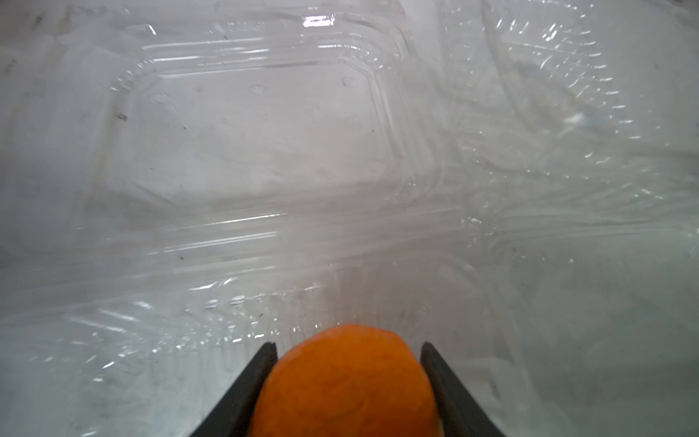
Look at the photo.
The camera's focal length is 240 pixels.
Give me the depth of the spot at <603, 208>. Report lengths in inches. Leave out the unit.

6.6

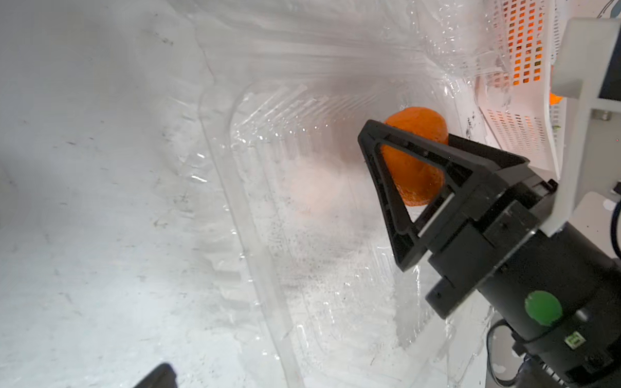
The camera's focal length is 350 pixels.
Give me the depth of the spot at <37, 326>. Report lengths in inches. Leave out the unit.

5.2

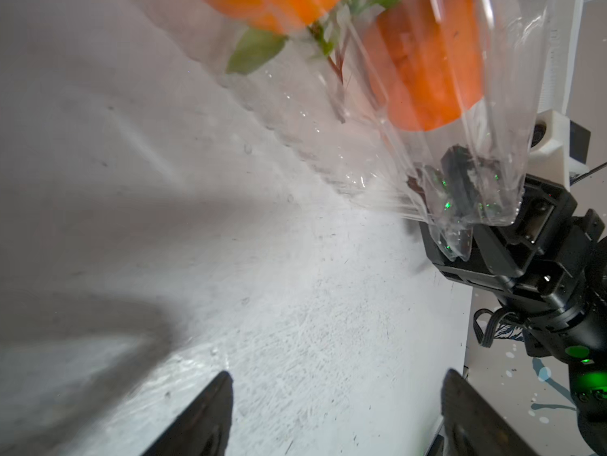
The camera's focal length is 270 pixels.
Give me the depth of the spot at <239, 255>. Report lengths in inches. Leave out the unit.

4.8

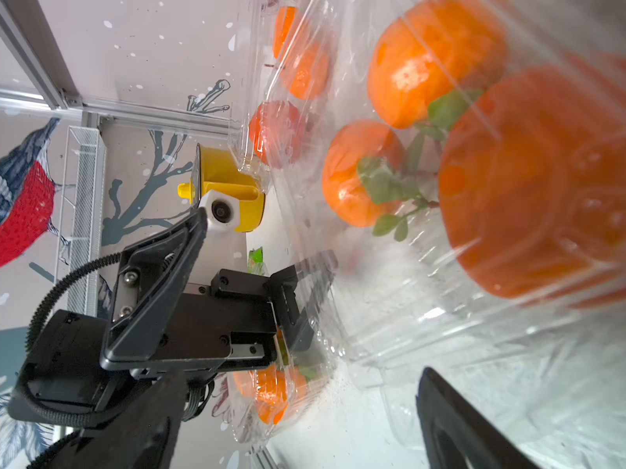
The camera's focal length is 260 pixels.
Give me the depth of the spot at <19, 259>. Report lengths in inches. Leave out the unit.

20.6

